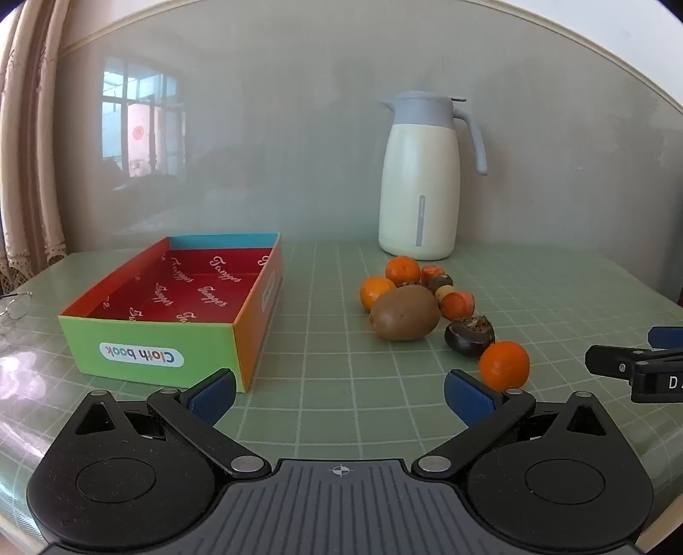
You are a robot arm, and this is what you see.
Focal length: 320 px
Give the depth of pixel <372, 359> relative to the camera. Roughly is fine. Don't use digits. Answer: Twenty-six centimetres.
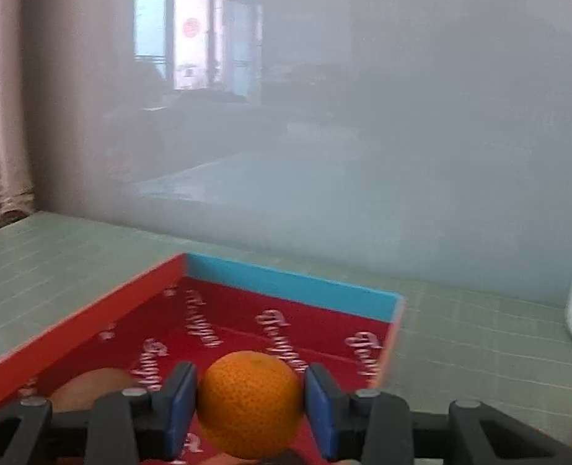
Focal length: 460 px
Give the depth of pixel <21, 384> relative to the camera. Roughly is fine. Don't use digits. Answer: Twenty centimetres.
